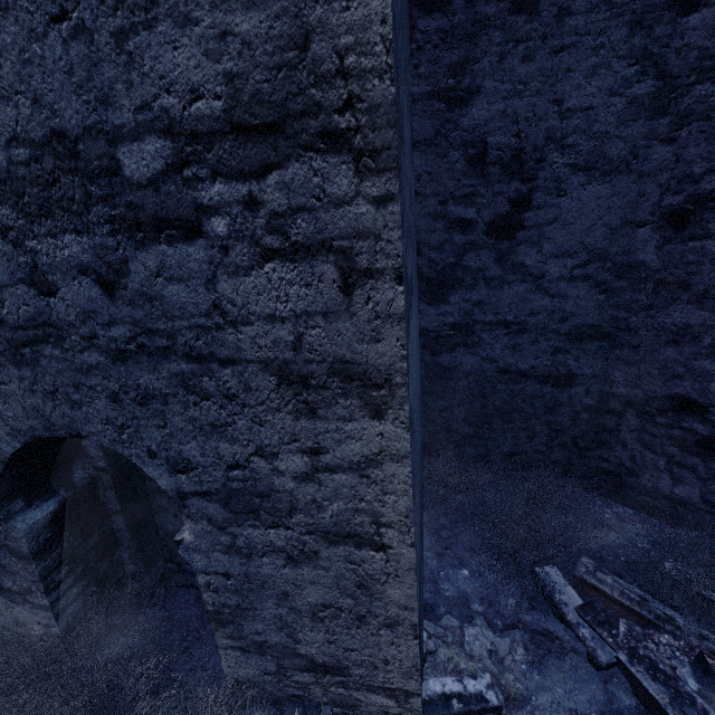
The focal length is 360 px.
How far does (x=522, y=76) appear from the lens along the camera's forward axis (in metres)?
2.96

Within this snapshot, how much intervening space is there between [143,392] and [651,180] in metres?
4.04

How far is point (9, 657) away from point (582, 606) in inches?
159

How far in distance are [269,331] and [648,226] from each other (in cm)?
345

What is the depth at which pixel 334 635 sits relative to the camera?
6.27 feet

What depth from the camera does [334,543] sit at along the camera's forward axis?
171 cm

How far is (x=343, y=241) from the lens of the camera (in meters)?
1.27

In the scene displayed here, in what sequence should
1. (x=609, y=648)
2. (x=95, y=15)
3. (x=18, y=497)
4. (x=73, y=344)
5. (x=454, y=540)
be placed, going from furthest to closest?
1. (x=454, y=540)
2. (x=609, y=648)
3. (x=18, y=497)
4. (x=73, y=344)
5. (x=95, y=15)

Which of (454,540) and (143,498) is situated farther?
(454,540)

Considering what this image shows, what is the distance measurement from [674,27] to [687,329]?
2.31m

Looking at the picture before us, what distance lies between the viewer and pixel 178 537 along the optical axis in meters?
1.90

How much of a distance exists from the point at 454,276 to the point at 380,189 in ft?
8.31

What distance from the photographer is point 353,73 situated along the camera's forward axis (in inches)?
43.4

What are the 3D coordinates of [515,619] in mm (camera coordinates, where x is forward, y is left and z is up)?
(2662, -1177, -1951)

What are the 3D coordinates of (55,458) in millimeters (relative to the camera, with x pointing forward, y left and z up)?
(2350, 1986, -664)

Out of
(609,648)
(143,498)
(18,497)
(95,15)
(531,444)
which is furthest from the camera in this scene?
(531,444)

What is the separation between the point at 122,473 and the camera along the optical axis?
270cm

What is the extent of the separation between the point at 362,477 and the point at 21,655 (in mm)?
2687

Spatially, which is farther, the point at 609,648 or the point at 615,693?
the point at 609,648

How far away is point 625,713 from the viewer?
2141mm

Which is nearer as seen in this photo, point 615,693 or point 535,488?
point 615,693

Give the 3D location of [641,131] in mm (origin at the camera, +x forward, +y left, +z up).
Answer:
(2926, -2327, 1851)

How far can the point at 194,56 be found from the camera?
3.82 ft
